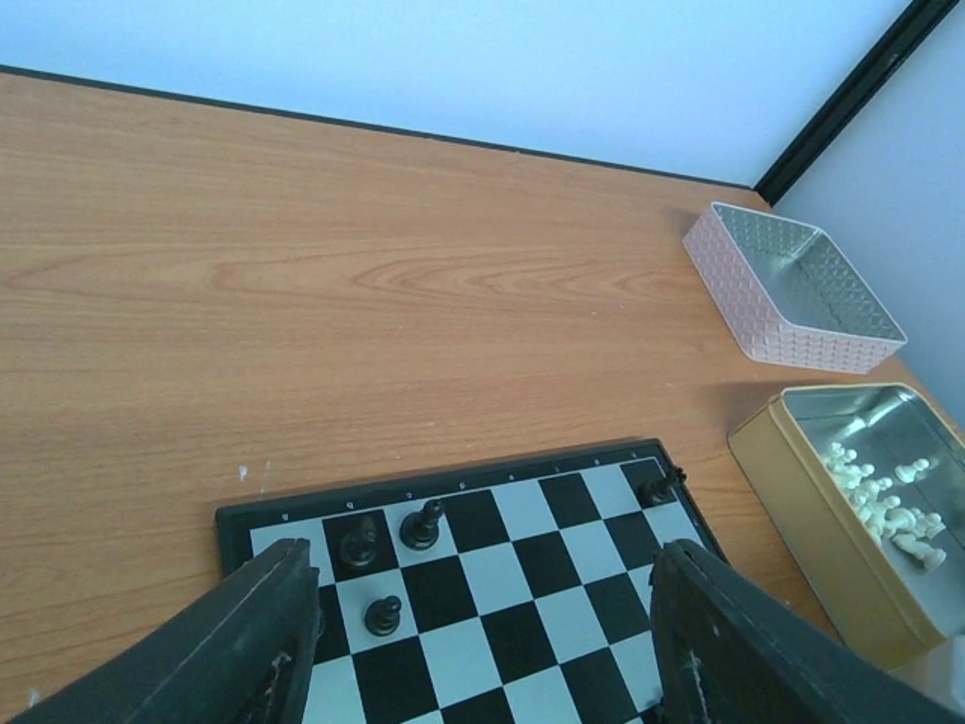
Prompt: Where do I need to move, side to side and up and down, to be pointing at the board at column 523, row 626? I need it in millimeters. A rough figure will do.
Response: 20 mm right, then 165 mm down.

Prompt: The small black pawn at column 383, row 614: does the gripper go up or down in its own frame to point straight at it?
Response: Down.

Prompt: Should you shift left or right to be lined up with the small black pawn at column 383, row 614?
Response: Left.

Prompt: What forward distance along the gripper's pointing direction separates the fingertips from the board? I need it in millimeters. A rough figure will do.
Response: Around 136 mm.

